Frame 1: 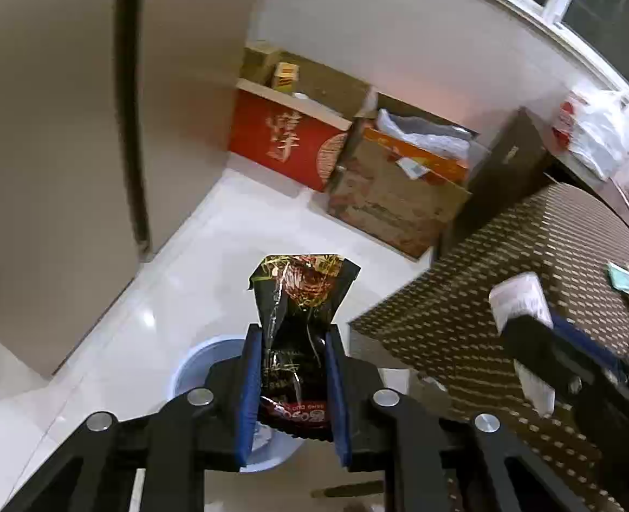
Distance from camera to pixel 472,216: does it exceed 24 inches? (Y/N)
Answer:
Y.
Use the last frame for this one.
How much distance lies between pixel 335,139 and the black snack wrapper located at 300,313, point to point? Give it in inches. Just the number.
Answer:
40.5
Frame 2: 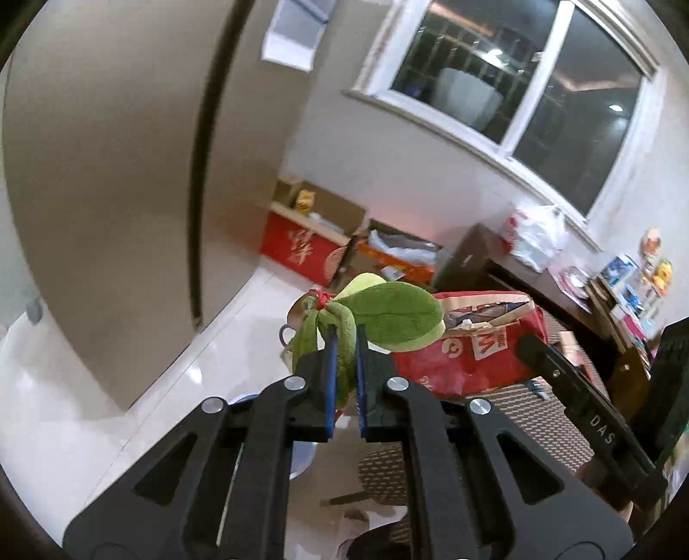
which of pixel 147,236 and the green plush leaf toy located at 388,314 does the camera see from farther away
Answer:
pixel 147,236
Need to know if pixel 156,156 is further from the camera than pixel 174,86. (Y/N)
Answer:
Y.
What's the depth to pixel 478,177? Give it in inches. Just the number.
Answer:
42.2
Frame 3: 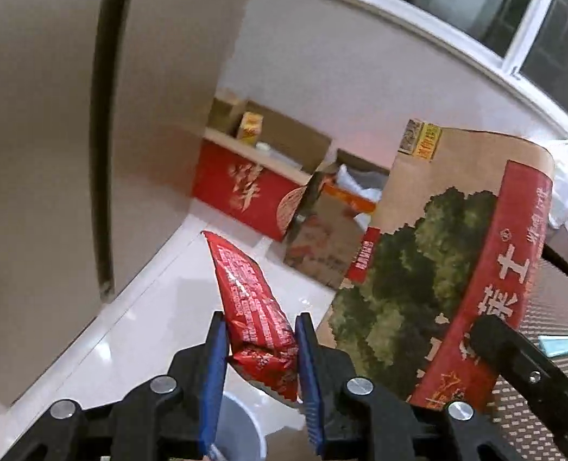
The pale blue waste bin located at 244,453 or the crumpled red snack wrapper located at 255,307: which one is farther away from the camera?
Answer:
pale blue waste bin
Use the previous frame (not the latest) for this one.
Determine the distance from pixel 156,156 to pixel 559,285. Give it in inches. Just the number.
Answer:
61.2
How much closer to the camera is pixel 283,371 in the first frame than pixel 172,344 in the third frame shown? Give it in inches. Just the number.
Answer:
29.6
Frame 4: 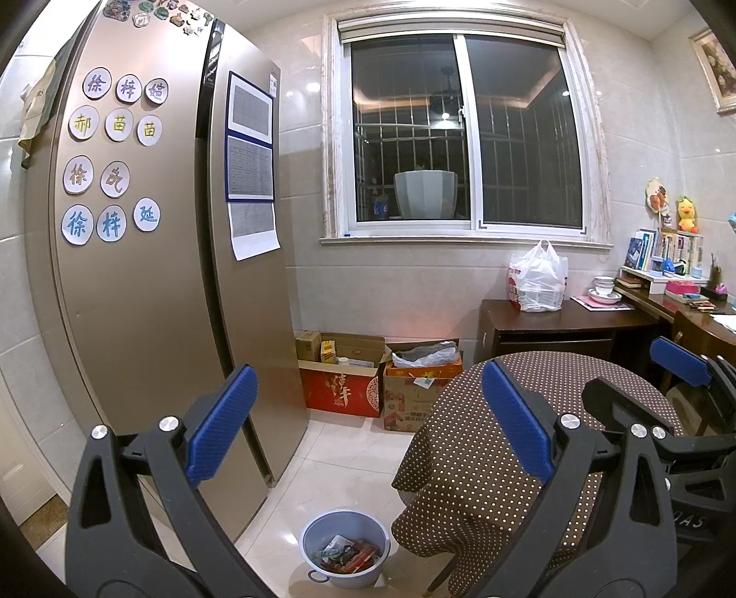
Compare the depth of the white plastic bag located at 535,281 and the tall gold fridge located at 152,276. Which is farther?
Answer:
white plastic bag
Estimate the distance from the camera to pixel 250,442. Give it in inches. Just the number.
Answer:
33.7
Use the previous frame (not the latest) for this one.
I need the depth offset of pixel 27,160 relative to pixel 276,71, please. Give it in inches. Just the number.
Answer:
-31.3
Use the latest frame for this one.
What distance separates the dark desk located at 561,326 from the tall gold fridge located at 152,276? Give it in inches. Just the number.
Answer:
51.7
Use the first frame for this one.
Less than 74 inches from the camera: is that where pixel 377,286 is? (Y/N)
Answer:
Y.
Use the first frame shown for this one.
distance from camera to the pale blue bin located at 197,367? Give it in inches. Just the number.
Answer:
22.0
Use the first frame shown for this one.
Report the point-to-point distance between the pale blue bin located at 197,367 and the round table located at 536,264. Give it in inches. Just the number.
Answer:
21.7
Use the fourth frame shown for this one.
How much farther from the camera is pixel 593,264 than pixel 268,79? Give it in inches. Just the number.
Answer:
12.3
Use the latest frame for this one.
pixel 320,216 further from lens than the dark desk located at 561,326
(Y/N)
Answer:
Y.
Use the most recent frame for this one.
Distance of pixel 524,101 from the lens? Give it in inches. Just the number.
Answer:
45.4
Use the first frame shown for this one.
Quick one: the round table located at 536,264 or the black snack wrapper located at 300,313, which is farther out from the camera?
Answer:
round table
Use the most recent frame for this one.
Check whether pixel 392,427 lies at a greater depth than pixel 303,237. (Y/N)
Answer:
N.
